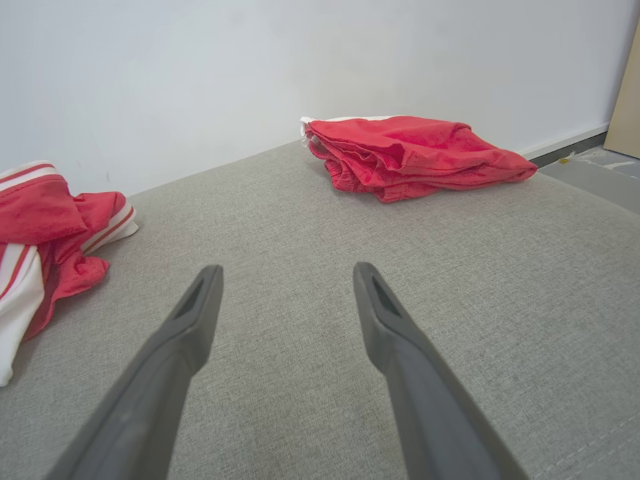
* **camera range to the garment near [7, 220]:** 8.3 in
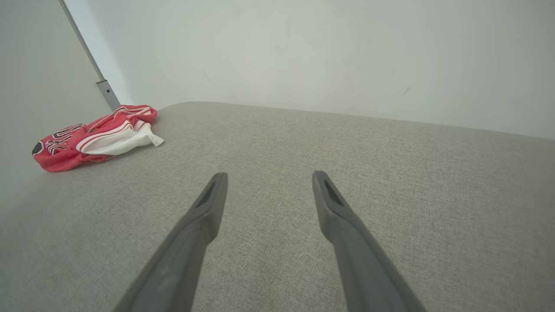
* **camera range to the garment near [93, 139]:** 12.6 in
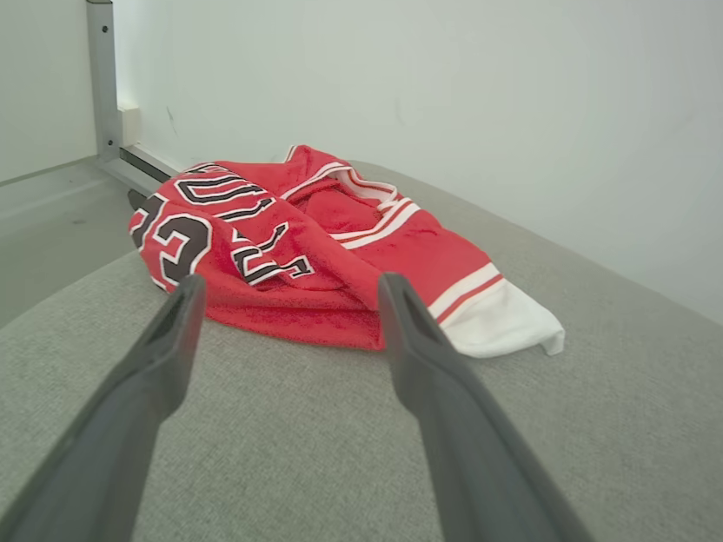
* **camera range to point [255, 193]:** 12.1 in
